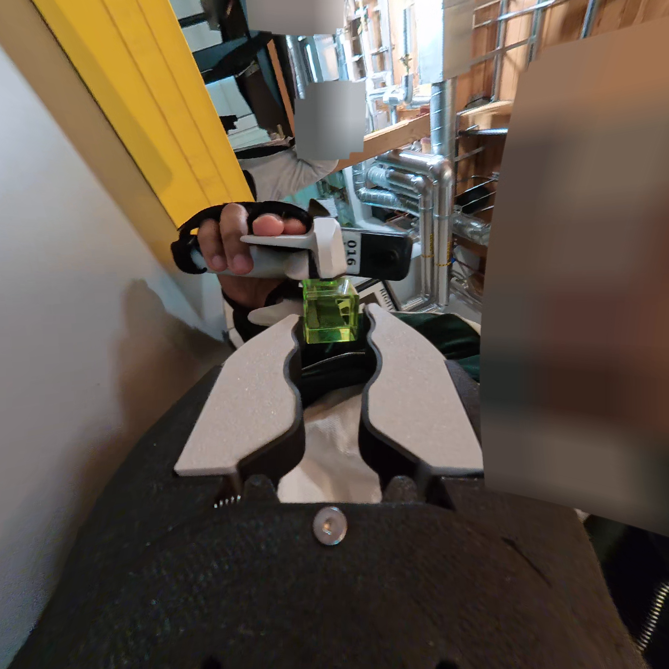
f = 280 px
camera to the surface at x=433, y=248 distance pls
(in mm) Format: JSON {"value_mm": 2965}
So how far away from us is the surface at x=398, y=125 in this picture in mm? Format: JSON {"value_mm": 2779}
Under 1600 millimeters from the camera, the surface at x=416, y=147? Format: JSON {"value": false}
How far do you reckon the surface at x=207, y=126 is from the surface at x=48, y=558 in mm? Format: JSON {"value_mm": 365}
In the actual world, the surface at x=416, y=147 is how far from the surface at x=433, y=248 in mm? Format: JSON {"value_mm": 1344}
